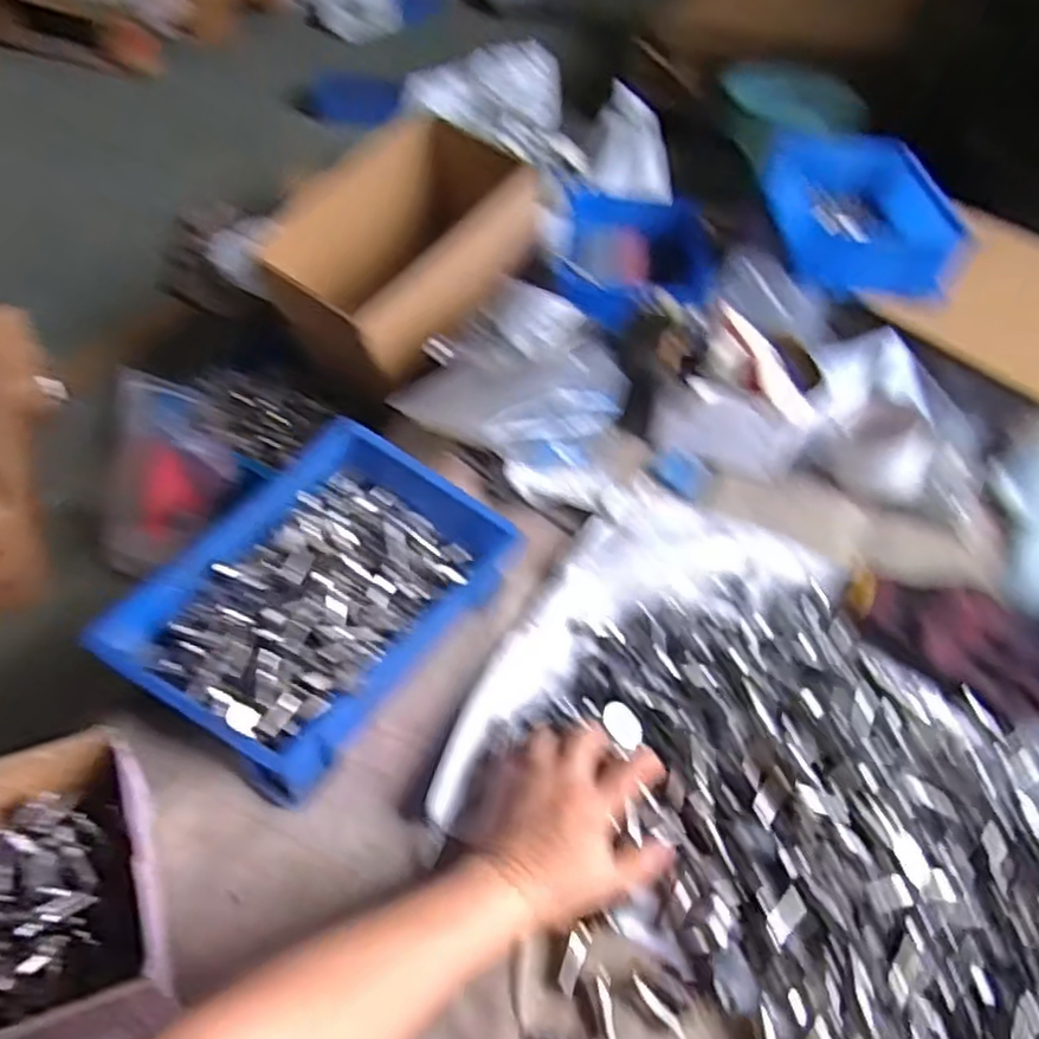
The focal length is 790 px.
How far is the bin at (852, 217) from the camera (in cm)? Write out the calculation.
Endpoints: (772, 220), (964, 221)
Actual size: about 22.5 cm
Size in pixels = sqrt((964 - 772)^2 + (221 - 220)^2) = 192 px
Distance from the camera = focal length * actual size / size in pixels = 790 * 22.5 / 192 = 92.6 cm
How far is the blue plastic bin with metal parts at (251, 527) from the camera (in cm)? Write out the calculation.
Endpoints: (424, 464), (189, 722)
Actual size: about 25.4 cm
Size in pixels = sqrt((424 - 189)^2 + (722 - 464)^2) = 349 px
Distance from the camera = focal length * actual size / size in pixels = 790 * 25.4 / 349 = 57.5 cm
